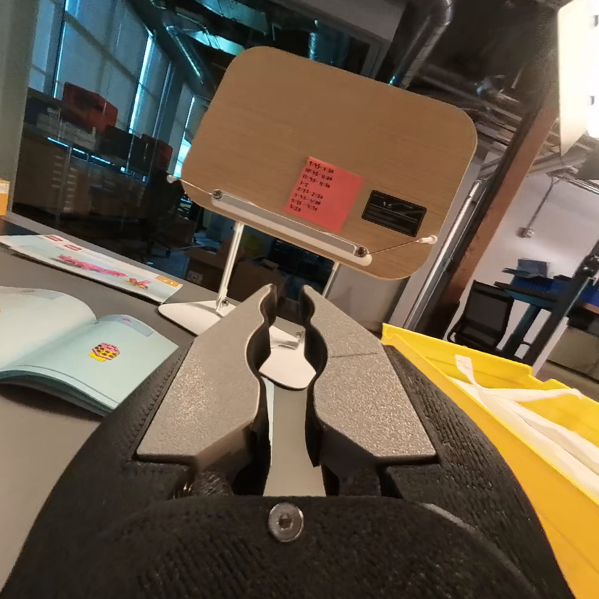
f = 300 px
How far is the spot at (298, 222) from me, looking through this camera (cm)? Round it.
About 38 cm
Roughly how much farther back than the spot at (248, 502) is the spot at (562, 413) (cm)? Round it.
About 28 cm
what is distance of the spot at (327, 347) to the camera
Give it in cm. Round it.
About 9 cm
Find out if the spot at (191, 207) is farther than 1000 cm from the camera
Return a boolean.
False
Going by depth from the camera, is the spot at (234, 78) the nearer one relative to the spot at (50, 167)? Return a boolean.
True
